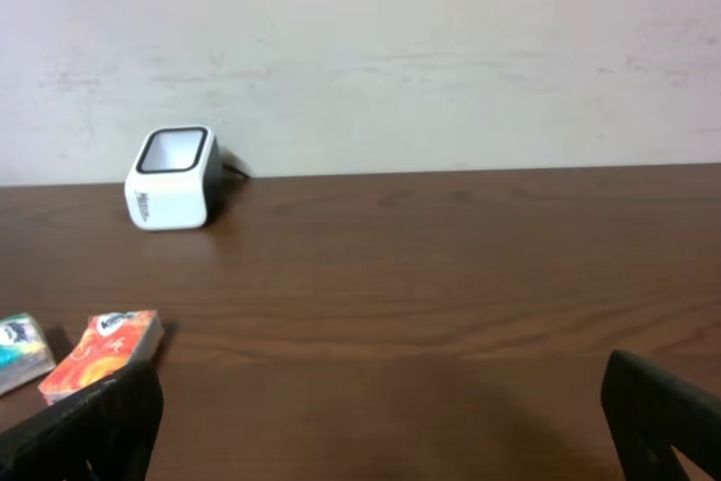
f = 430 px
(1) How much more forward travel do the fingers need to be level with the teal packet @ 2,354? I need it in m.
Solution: 0.164 m.
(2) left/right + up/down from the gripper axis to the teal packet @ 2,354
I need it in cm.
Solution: Left 25.9 cm / down 12.6 cm.
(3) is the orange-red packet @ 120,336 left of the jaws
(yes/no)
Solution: Yes.
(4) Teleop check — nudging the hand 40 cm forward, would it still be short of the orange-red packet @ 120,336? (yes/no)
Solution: No.
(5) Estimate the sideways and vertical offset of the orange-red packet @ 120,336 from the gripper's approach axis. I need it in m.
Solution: Left 0.181 m / down 0.119 m.
